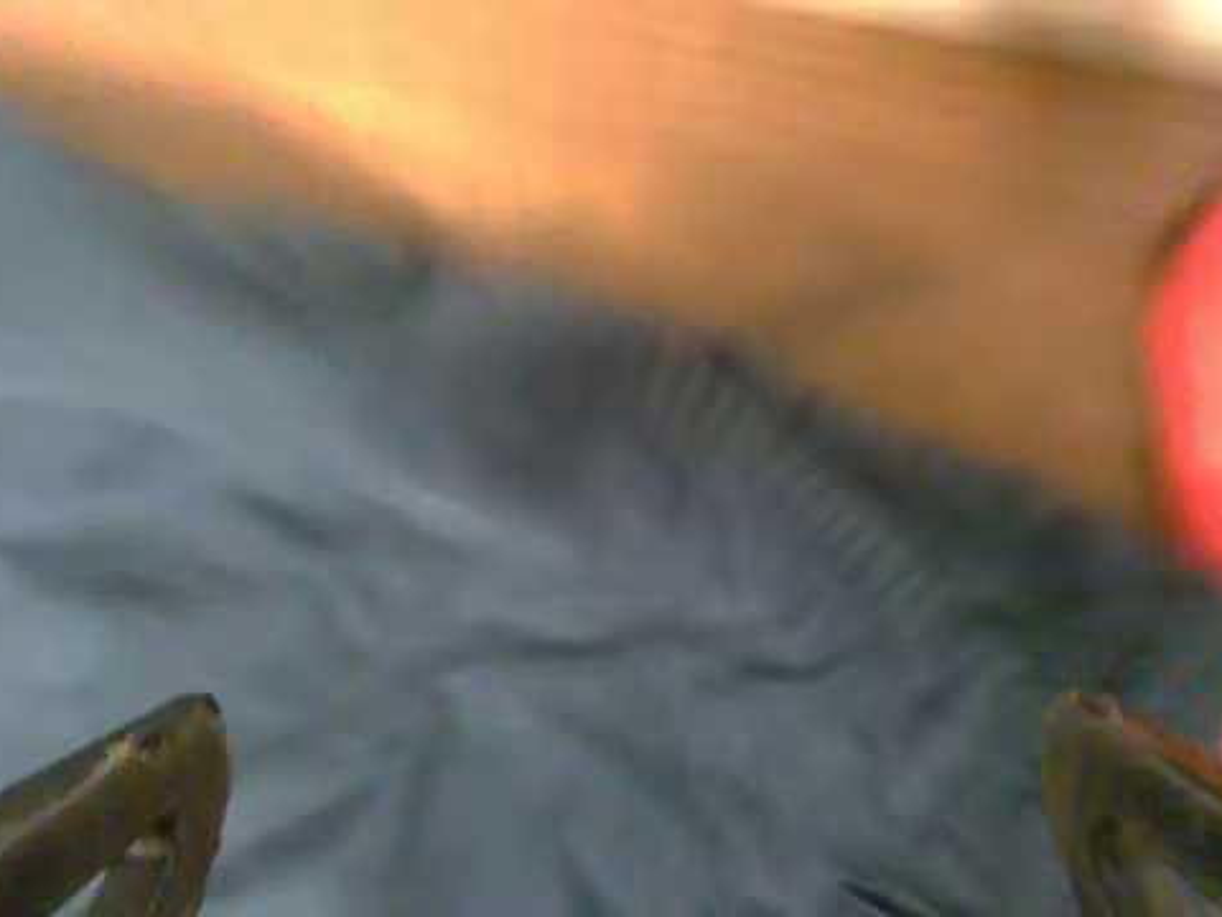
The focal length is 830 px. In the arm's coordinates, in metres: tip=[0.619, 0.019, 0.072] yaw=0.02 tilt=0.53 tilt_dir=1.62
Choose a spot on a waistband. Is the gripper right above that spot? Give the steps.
Waistband: pixel (782, 480)
Where the gripper would land: (631, 658)
Gap right in the image ≈ 0.031 m
Gap up in the image ≈ 0.037 m
Image right, in the arm's axes = (cos(yaw), sin(yaw)) = (cos(0.02), sin(0.02)) = (1.000, 0.020)
Image up, in the arm's axes = (-sin(yaw), cos(yaw)) = (-0.020, 1.000)
Move = gap right × image right + gap up × image up = 0.031 × (1.000, 0.020) + 0.037 × (-0.020, 1.000) = (0.030, 0.038) m
New position = tip + move = (0.619, 0.019) + (0.030, 0.038) = (0.649, 0.057) m
Length of the move = √(0.030² + 0.038²) = 0.048 m
Lined up (within 0.02 m)? 0.048 ≥ 0.02, so no
